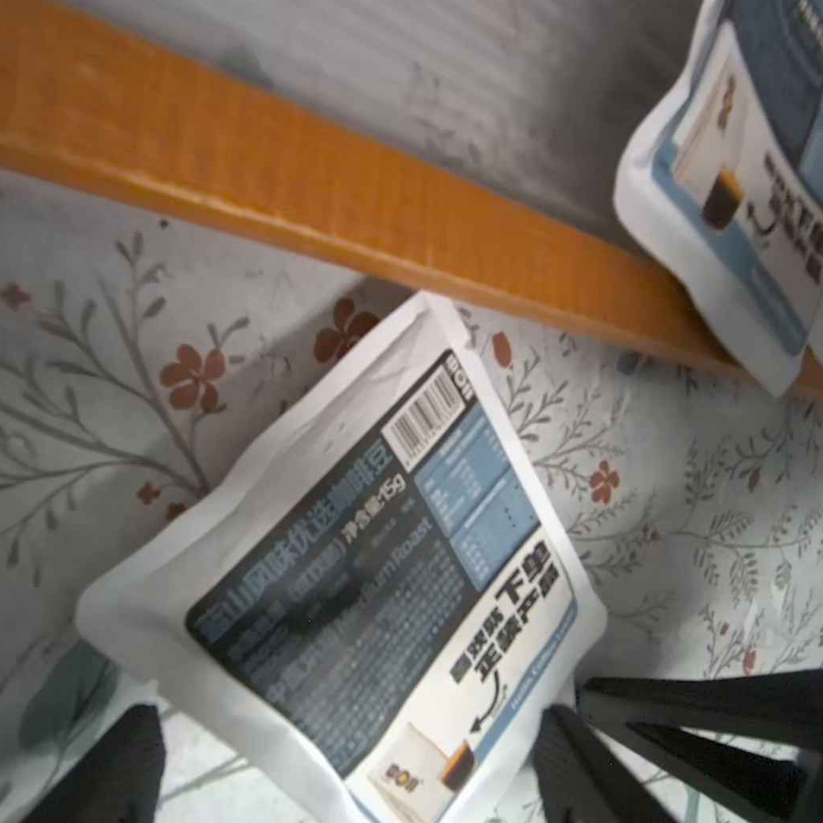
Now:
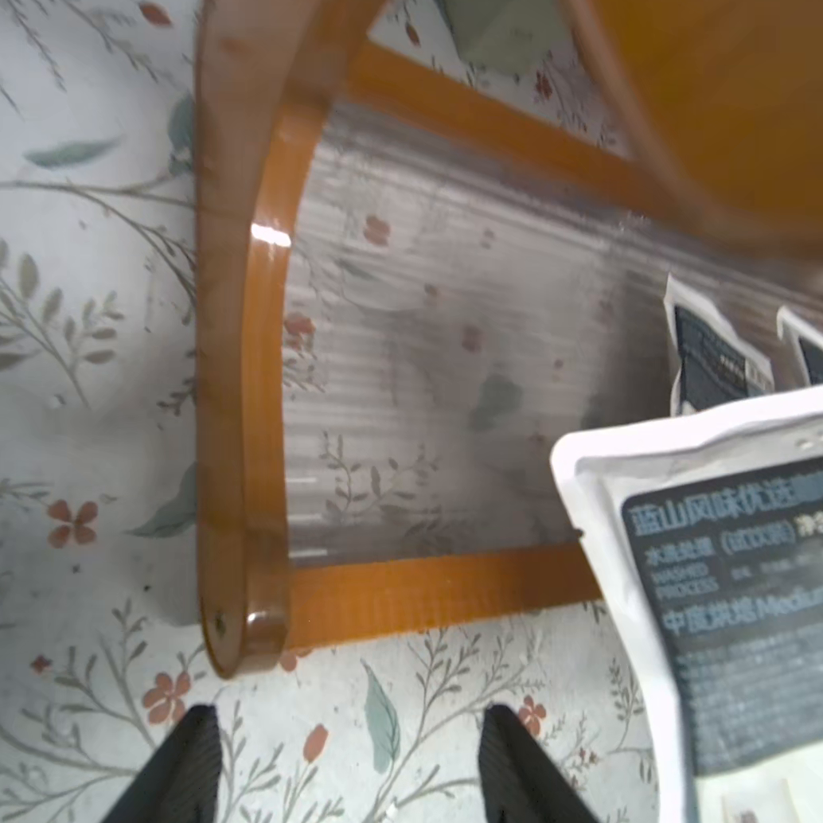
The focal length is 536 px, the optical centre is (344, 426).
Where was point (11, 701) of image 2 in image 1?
out of view
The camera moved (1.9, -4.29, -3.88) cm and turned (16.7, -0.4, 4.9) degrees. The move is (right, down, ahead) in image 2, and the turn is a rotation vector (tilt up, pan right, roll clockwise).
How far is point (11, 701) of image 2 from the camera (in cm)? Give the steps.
In image 1: out of view, so can't triangulate
Estimated depth ≈ 12.6 cm
